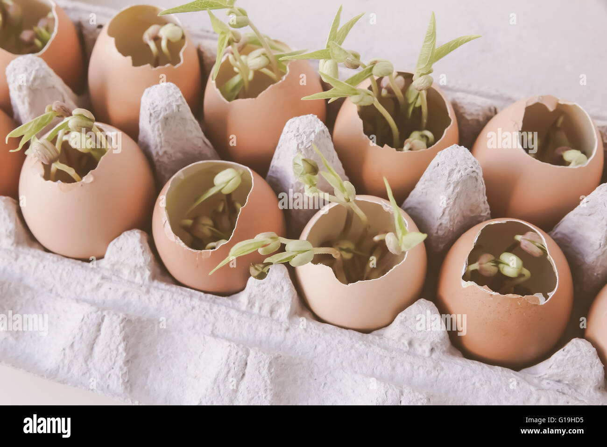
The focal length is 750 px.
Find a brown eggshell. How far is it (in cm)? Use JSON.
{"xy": [509, 312], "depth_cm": 23.5}
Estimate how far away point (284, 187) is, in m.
0.27
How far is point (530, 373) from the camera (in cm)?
25.0
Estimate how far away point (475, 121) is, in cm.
28.6
